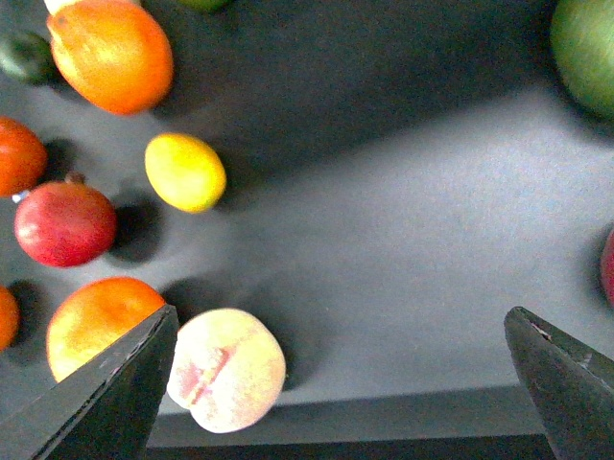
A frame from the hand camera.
Input: When the pale peach and the green fruit seen at x=585, y=43 are slid together sideways, which edge of the green fruit seen at x=585, y=43 makes contact, right or left? Answer in JSON.
Output: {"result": "left"}
Input: Loading items starting from the right side of the image, is the green fruit seen at x=585, y=43 loaded before or after the red apple? Answer in JSON.
Output: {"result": "before"}
Input: Would a rule saying the gripper must be to the left of the lemon, in the camera's view, be satisfied? Answer in JSON.
Output: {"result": "no"}
Input: Considering only the red apple and the green fruit seen at x=585, y=43, is the green fruit seen at x=585, y=43 in the background or the foreground? Answer in JSON.
Output: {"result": "the foreground"}
Input: Sweeping your eyes across this photo in one direction, from which side, left or right, should you start so that the pale peach is seen before the red apple? Answer in JSON.
Output: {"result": "right"}
Input: Cutting a taut straight cable from the camera to each object, which object, the lemon or the green fruit seen at x=585, y=43, gets the shorter cable? Answer in JSON.
Output: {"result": "the green fruit"}
